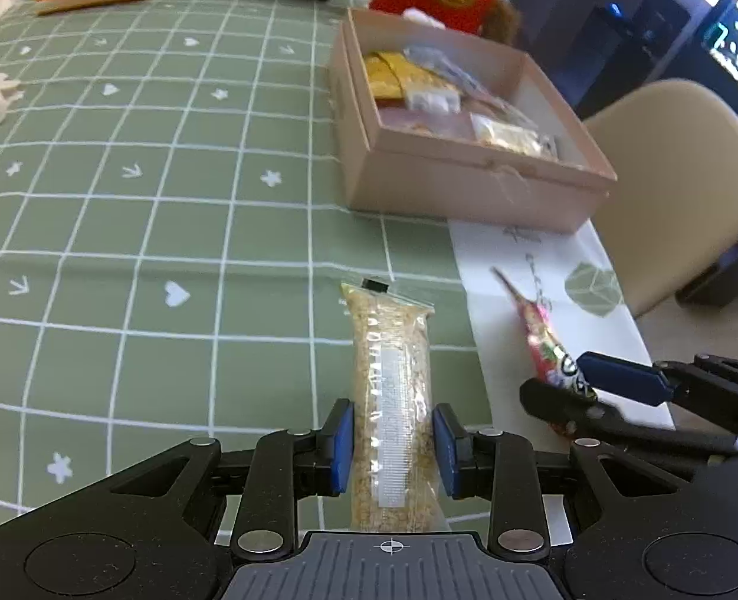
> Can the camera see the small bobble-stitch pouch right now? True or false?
false
